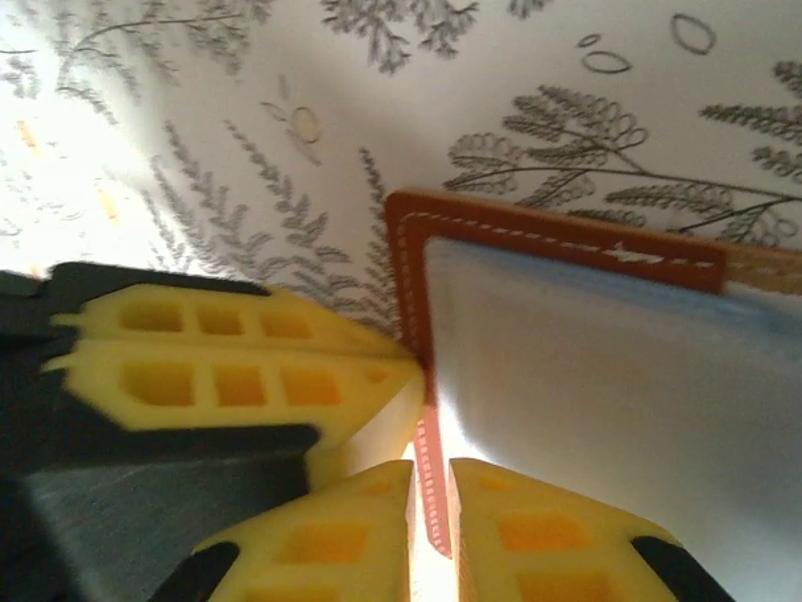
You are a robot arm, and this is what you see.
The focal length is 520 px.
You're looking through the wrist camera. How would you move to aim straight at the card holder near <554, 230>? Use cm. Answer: 1.8 cm right and 4.6 cm up, then it's aligned.
